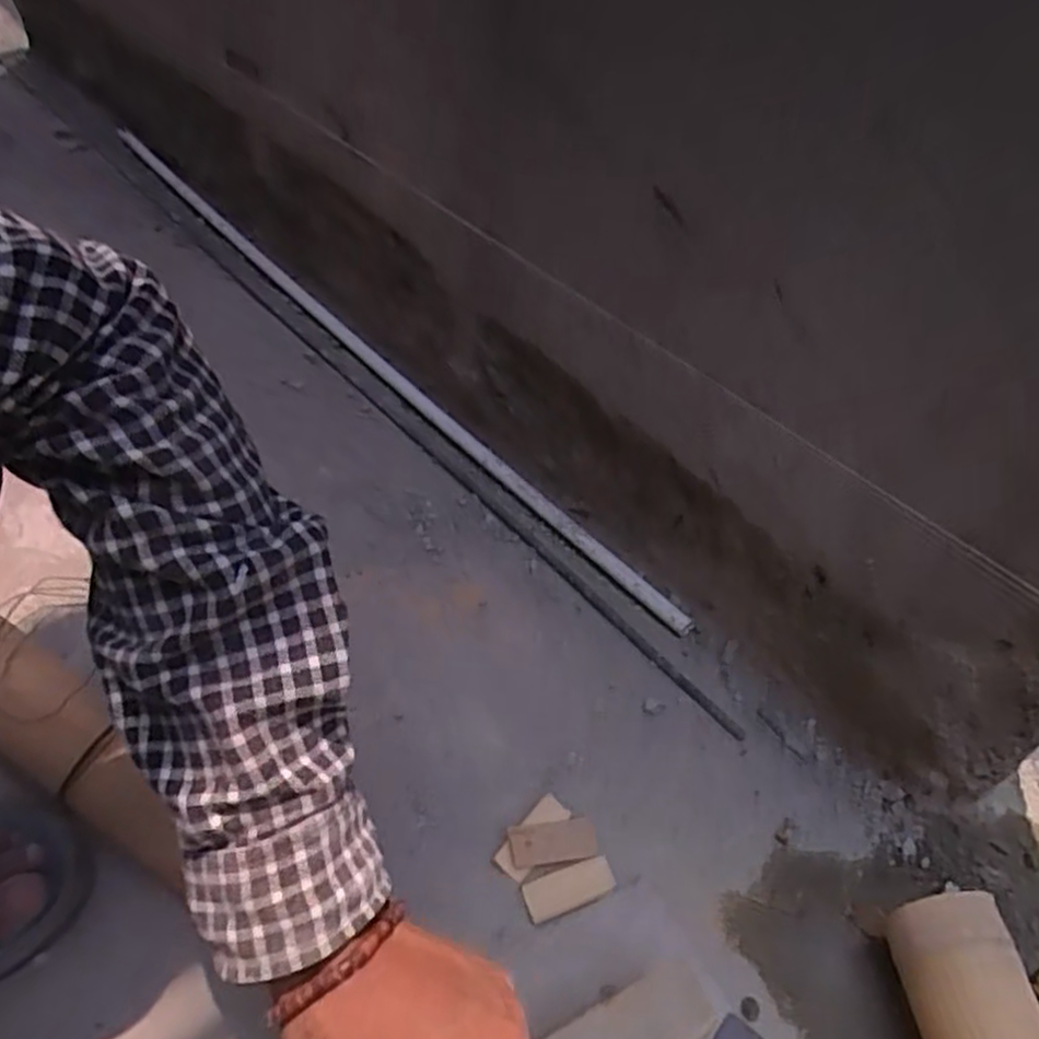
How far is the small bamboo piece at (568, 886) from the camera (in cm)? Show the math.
Edges: (525, 905), (611, 870)
Real span ≈ 6.1 cm
Apparent span = √((611 − 525)² + (905 − 870)²) = 93 px
Focal length ≈ 780 px
Distance = focal length × real span / apparent span = 780 × 6.1 / 93 = 51.2 cm
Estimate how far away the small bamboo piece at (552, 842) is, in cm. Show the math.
Edges: (509, 848), (596, 835)
Real span ≈ 6.0 cm
Apparent span = √((596 − 509)² + (848 − 835)²) = 88 px
Distance = focal length × real span / apparent span = 780 × 6.0 / 88 = 53.2 cm
